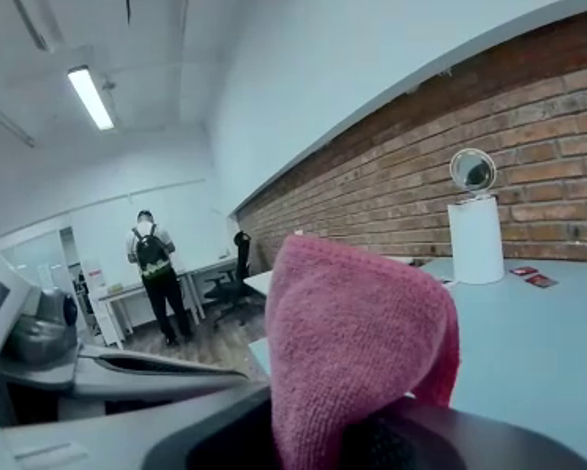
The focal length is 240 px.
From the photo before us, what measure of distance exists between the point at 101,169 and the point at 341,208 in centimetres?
388.0

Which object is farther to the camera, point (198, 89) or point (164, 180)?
point (164, 180)

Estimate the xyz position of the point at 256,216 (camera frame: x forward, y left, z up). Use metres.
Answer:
(2.972, 0.463, 0.230)

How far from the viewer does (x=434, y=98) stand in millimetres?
754

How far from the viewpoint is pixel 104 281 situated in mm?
3050

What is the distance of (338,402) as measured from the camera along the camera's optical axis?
0.195 feet

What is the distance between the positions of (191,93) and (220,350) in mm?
3283

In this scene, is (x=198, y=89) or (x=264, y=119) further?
(x=198, y=89)

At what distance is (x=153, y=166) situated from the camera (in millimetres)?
3535

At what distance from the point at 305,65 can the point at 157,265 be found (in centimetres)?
219.8

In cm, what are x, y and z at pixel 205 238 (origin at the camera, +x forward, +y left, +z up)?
(369.6, 139.3, -4.5)

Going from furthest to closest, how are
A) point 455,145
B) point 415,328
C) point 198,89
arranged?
point 198,89 > point 455,145 > point 415,328

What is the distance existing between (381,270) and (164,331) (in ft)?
9.831

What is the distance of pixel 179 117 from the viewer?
11.581 ft

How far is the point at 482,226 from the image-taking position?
49.8 centimetres

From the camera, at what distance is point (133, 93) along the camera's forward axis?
2.629 meters

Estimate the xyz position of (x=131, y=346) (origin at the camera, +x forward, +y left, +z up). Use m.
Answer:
(2.594, 2.150, -1.392)

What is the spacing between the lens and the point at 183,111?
339.0 centimetres

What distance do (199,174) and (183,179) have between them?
0.864 ft

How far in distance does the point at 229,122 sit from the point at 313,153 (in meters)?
1.536

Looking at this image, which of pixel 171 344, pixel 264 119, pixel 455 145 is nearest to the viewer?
pixel 455 145

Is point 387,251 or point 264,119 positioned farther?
point 264,119

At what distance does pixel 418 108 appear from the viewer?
0.824 meters
